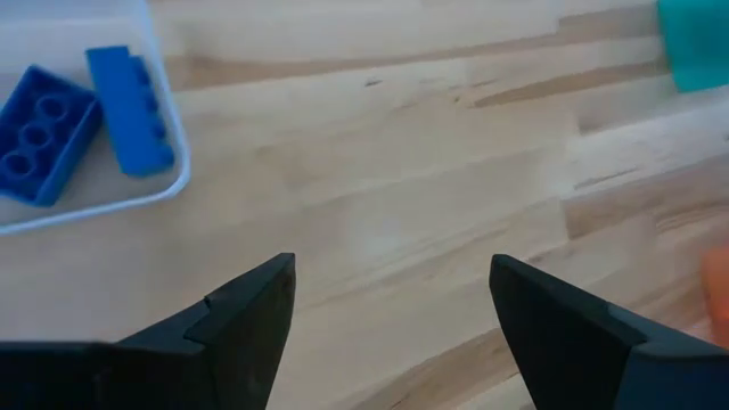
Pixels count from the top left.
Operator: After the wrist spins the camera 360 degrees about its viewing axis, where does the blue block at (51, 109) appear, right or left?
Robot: left
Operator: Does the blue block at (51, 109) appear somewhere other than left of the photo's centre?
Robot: no
